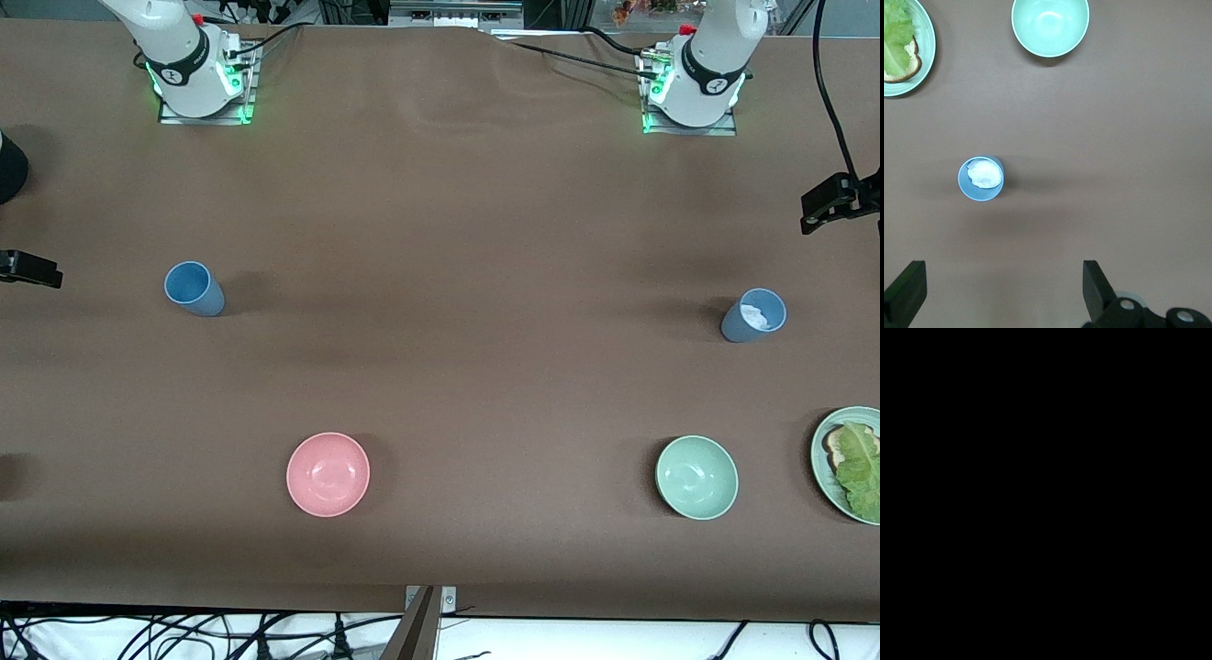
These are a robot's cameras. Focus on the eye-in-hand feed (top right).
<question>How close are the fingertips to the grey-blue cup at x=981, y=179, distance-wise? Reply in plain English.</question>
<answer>approx 354 mm</answer>
